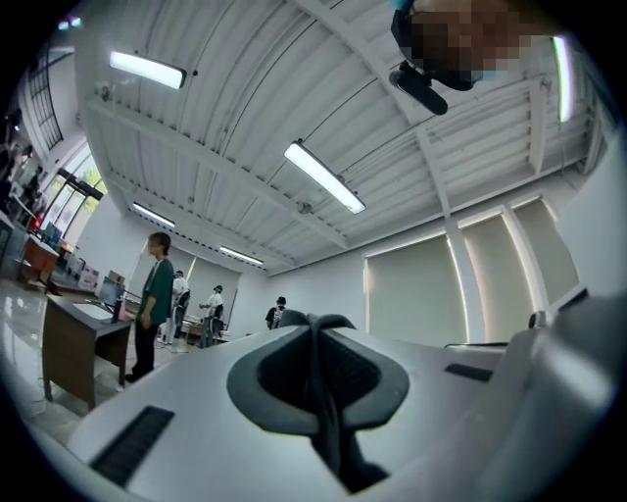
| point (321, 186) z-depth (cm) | 195 |
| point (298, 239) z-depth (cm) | 344 |
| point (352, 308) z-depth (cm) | 278 |
